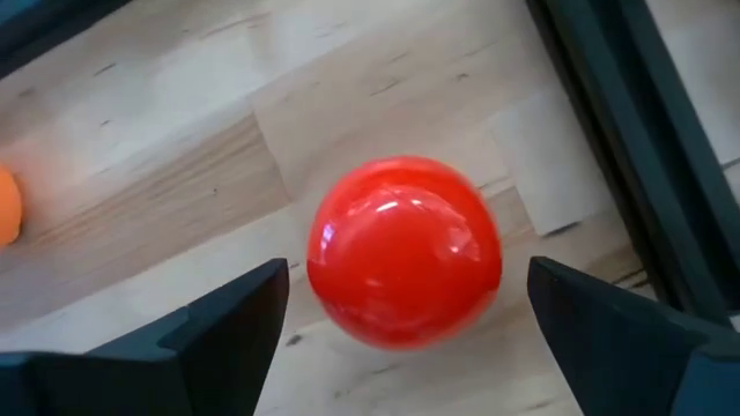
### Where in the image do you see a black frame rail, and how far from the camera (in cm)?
<626, 127>, 10.5 cm

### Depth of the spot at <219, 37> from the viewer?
14.0 cm

